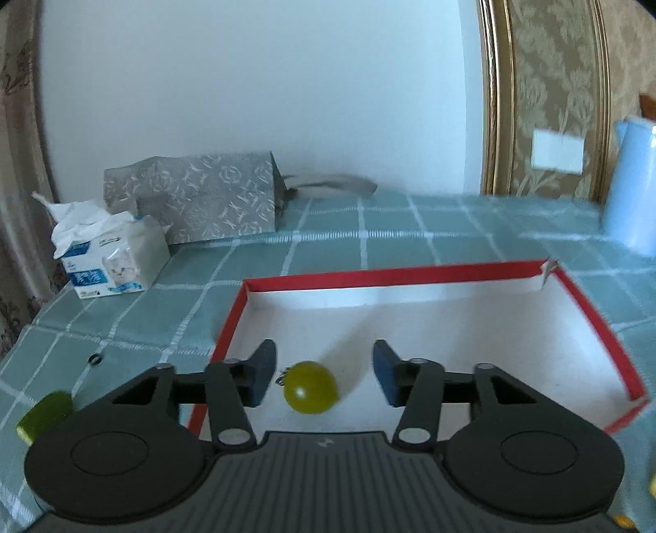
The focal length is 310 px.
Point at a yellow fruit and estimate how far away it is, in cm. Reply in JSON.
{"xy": [310, 386], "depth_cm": 18.2}
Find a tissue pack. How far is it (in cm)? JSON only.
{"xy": [124, 260], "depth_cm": 31.4}
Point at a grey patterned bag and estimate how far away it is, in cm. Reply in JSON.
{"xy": [217, 195], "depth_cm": 42.3}
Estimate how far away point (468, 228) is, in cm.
42.6
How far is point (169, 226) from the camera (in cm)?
41.5
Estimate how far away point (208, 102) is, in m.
0.621
